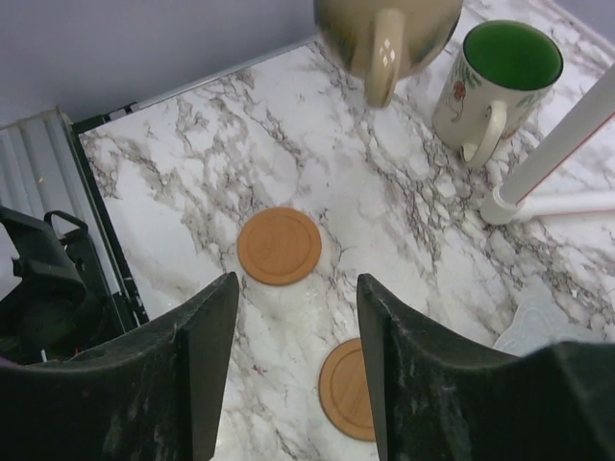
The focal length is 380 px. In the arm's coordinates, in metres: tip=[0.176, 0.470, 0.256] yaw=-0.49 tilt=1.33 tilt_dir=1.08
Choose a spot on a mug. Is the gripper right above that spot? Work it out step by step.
Mug: pixel (509, 64)
Where the gripper would land: (301, 365)
Offset right in the image ≈ 0.243 m
Offset up in the image ≈ 0.321 m
Image right, in the arm's axes = (cos(yaw), sin(yaw)) = (cos(-0.49), sin(-0.49)) = (0.882, -0.471)
Image up, in the arm's axes = (-sin(yaw), cos(yaw)) = (0.471, 0.882)
Move = offset right × image right + offset up × image up = 0.243 × (0.882, -0.471) + 0.321 × (0.471, 0.882) = (0.366, 0.169) m
Goal = tip + move = (0.176, 0.470) + (0.366, 0.169) = (0.542, 0.639) m
Distance to move = √(0.366² + 0.169²) = 0.403 m
Lined up (within 0.02 m)? 0.403 ≥ 0.02, so no
